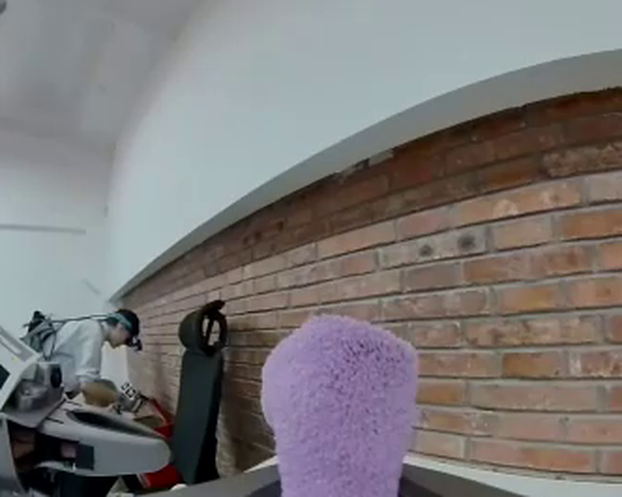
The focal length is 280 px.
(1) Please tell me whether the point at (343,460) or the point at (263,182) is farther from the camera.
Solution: The point at (263,182).
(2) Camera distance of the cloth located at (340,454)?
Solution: 5.5 cm.
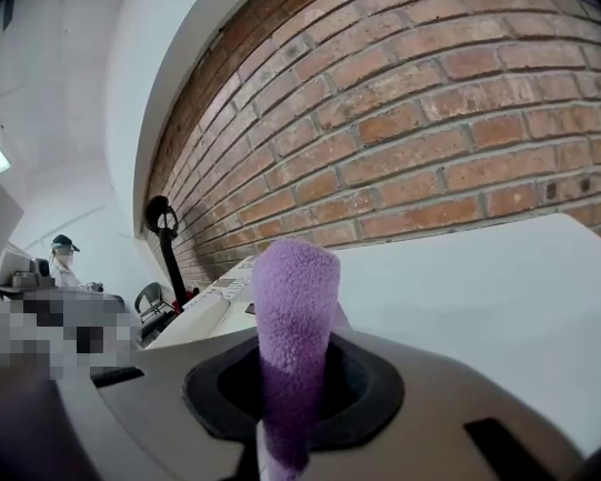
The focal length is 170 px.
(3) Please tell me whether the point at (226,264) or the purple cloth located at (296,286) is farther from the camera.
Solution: The point at (226,264).
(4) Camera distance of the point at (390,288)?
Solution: 21.3 cm.
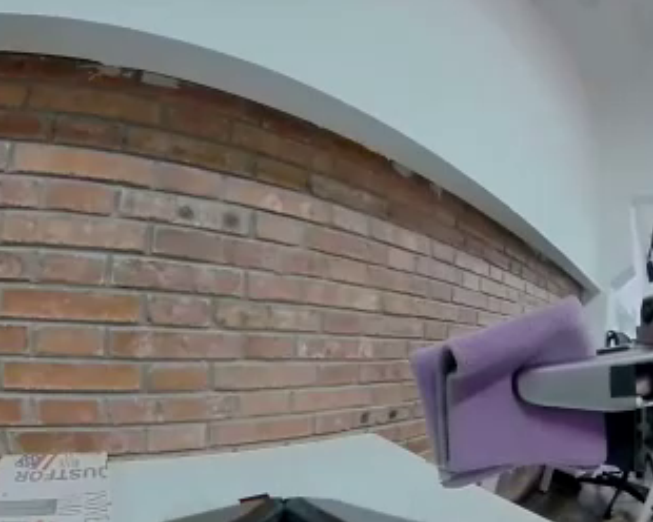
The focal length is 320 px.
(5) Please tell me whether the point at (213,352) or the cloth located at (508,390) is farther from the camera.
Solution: The point at (213,352).
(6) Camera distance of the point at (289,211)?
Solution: 66.9 cm.
